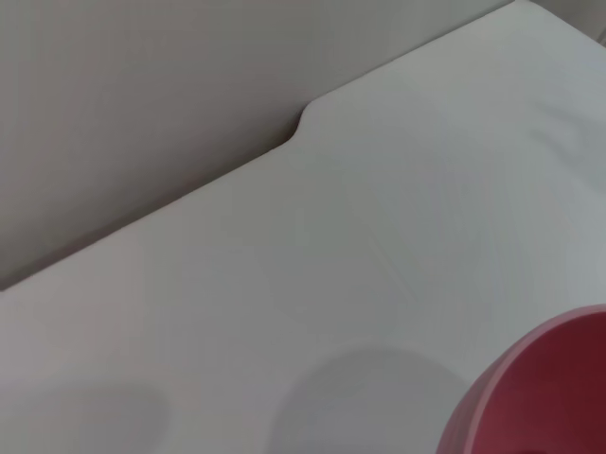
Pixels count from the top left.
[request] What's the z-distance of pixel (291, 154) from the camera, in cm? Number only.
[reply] 42.8
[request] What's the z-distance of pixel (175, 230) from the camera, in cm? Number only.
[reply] 36.3
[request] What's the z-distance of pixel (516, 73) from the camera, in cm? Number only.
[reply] 55.9
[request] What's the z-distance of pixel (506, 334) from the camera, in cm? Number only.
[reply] 36.1
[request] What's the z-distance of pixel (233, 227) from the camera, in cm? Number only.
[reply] 37.3
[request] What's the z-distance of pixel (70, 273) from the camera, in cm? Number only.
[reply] 32.9
